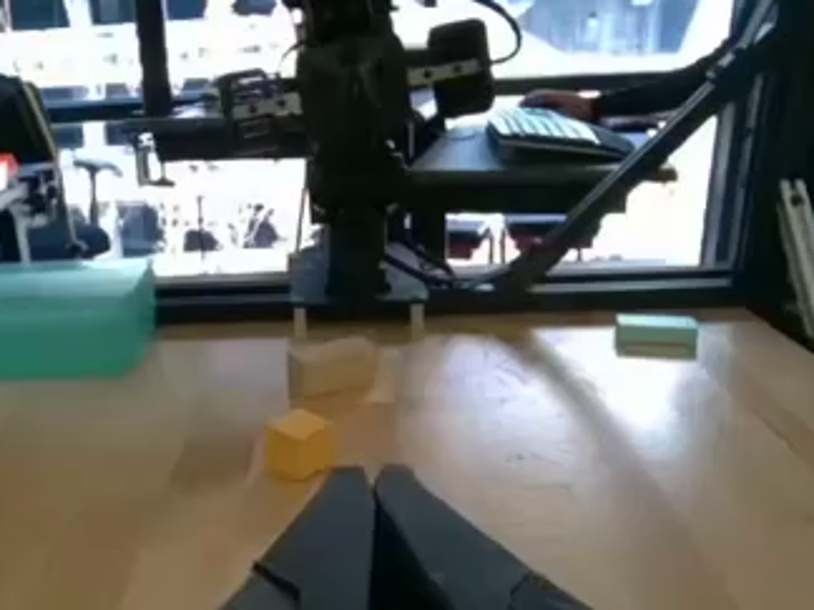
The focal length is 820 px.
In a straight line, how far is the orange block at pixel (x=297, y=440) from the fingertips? The gap is 14.6 inches.
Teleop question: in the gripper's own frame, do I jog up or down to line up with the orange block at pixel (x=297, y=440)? Move down.
